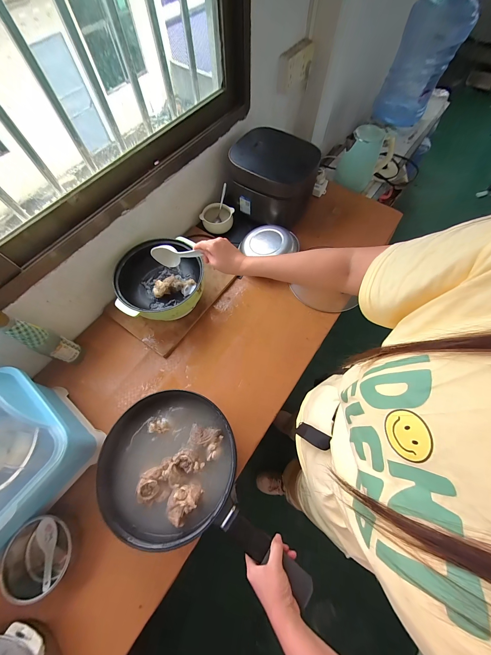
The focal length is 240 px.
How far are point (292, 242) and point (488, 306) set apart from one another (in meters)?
0.653

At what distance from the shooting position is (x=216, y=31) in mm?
616

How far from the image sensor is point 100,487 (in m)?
0.474

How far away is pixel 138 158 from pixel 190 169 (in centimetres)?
16.1

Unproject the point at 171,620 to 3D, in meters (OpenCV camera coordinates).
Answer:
(-0.343, 1.352, 1.107)

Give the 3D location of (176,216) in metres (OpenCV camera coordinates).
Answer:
(-0.222, -0.358, 0.775)

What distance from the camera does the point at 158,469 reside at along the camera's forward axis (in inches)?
19.54

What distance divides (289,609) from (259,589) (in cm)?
5.1

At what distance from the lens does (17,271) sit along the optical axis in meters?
0.507

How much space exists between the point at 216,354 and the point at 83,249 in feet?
1.400

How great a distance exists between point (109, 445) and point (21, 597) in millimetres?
294

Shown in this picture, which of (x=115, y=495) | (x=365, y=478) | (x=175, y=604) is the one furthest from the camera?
(x=175, y=604)

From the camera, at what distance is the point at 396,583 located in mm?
175

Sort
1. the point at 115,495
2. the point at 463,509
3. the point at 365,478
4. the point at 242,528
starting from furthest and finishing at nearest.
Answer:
1. the point at 115,495
2. the point at 242,528
3. the point at 365,478
4. the point at 463,509

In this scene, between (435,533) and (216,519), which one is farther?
(216,519)

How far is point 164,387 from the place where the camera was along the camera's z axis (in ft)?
2.137

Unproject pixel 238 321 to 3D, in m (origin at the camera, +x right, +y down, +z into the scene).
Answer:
(-0.022, -0.019, 0.731)

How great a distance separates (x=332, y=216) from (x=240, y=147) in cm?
46.0

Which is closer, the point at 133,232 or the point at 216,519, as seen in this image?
the point at 216,519

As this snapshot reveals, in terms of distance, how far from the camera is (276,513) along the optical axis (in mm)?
1259

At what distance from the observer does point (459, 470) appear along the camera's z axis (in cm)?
16.3

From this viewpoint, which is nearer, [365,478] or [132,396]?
[365,478]

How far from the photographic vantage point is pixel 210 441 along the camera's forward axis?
52.1cm
